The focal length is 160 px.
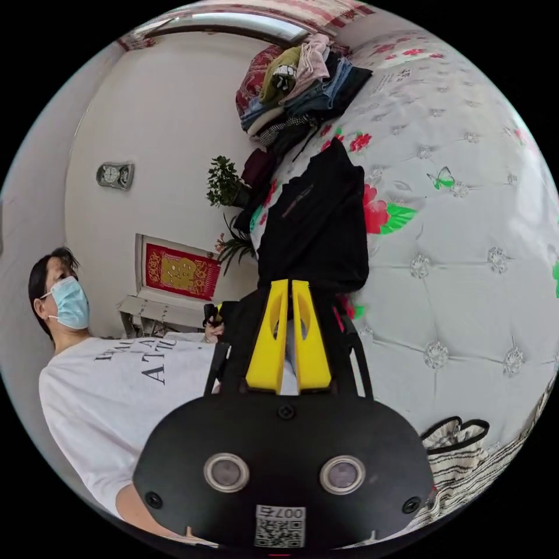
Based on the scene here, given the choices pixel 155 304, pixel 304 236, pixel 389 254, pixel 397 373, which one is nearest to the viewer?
pixel 397 373

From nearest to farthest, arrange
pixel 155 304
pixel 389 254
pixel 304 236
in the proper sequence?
pixel 389 254, pixel 304 236, pixel 155 304

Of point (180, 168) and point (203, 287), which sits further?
point (203, 287)

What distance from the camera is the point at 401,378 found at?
0.540ft

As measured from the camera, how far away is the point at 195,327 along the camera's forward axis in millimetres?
2126

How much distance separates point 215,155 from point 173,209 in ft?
2.35

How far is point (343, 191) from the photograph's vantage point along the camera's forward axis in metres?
0.33

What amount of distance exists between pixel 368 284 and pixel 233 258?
1914mm

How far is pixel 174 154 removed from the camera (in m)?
1.10

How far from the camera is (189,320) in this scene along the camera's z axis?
2.13 meters

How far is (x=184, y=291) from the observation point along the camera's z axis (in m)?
2.19

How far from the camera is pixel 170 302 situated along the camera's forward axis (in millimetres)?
2130

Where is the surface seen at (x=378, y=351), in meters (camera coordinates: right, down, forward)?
(0.147, 0.099, 0.208)

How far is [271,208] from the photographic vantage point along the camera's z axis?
733mm

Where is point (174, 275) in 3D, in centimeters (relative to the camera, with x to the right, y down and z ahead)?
(-147.5, -14.5, 199.3)

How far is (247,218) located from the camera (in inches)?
39.49

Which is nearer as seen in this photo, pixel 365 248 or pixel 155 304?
pixel 365 248

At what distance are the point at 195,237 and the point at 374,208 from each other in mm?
1859

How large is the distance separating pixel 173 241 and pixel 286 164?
4.994ft

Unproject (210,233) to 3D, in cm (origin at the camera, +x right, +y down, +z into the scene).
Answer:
(-80.4, -59.5, 170.7)

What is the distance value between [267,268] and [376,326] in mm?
420

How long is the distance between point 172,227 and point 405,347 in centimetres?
206.9
